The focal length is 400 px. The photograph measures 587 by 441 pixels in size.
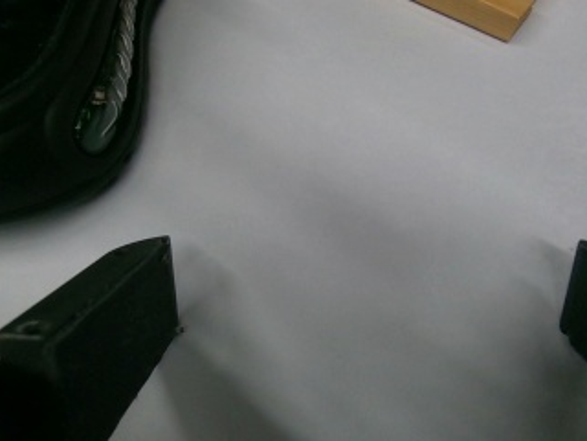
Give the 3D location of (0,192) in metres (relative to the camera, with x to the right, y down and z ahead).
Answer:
(-0.090, -0.009, 0.130)

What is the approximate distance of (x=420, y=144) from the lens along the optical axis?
0.467 ft

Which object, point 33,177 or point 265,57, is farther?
point 265,57

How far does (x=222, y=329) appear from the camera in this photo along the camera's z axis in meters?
0.123

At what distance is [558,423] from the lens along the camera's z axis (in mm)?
105

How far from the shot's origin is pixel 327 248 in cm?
13.0

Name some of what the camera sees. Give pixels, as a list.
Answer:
- rack (479,15)

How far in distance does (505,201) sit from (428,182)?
2.7cm

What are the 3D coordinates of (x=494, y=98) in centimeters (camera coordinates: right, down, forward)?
(7.8, -4.7, 14.8)

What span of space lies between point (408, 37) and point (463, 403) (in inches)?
5.50

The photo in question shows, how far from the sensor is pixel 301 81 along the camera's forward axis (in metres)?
0.158

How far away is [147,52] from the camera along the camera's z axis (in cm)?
17.0

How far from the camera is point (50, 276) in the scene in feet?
0.440

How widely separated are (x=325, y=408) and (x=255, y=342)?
0.027 meters

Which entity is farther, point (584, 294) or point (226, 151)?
point (226, 151)

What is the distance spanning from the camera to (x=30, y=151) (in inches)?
5.11

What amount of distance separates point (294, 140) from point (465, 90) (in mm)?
70

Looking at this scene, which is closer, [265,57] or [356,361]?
[356,361]
